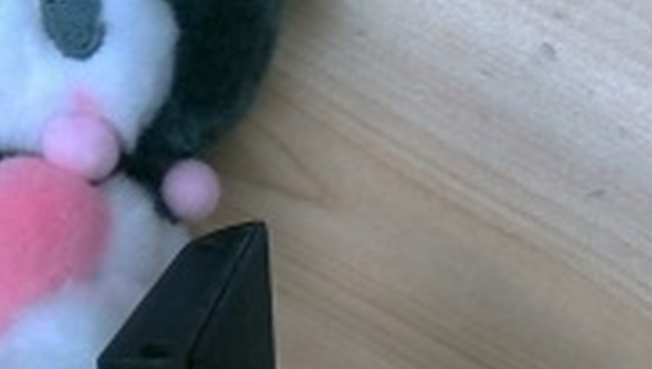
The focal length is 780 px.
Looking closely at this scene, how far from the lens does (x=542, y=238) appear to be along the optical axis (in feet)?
0.497

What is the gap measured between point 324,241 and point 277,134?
23 mm

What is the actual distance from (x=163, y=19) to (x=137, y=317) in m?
0.050

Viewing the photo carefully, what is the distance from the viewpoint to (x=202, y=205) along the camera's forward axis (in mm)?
131

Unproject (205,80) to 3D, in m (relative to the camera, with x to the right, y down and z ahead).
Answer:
(-0.018, -0.015, 0.122)

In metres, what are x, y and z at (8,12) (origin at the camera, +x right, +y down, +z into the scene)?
(-0.043, -0.023, 0.114)

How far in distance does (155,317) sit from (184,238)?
0.046 m

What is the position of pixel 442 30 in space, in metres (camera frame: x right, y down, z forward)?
(0.024, -0.031, 0.159)

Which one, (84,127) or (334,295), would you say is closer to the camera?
(84,127)

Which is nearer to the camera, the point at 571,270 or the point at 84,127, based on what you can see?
the point at 84,127

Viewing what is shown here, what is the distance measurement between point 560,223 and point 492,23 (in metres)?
0.043

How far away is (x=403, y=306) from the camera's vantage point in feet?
0.496

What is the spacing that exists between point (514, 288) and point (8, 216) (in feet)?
0.299

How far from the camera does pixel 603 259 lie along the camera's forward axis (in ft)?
0.491

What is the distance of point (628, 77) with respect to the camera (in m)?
0.155

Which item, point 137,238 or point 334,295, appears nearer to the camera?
point 137,238

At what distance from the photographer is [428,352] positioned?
0.491 ft

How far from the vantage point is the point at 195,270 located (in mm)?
90

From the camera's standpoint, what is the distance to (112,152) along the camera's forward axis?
117 millimetres

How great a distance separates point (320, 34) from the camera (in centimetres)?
16.1
